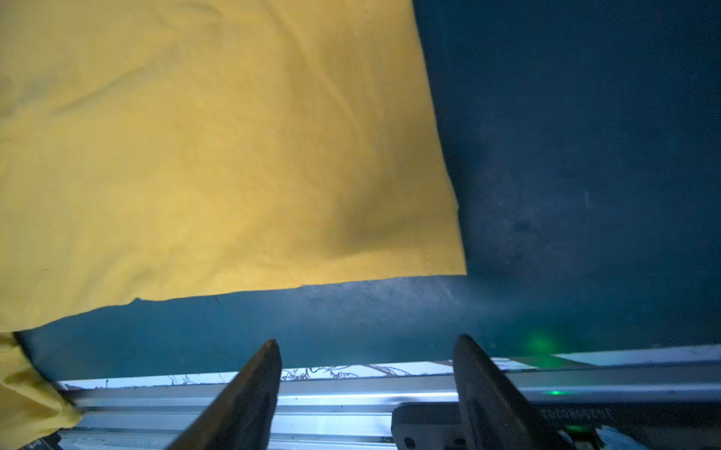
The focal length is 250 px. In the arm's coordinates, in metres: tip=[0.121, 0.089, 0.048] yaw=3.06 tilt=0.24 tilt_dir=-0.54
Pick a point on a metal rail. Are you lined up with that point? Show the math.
Metal rail: at (351, 393)
Going straight down, the gripper lands at: (373, 287)
Gap right in the image ~ -0.013 m
Gap up in the image ~ -0.079 m
Image right, in the arm's axes = (cos(yaw), sin(yaw)) = (cos(3.06), sin(3.06)) = (-0.997, 0.082)
Image up, in the arm's axes = (-sin(yaw), cos(yaw)) = (-0.082, -0.997)
Move = gap right * image right + gap up * image up = -0.013 * (-0.997, 0.082) + (-0.079) * (-0.082, -0.997) = (0.019, 0.078) m
Goal = tip + move = (0.121, 0.089) + (0.019, 0.078) = (0.140, 0.167) m
Distance to move = sqrt(0.019**2 + 0.078**2) = 0.080 m
Lined up (within 0.02 m)? 0.080 >= 0.02, so no
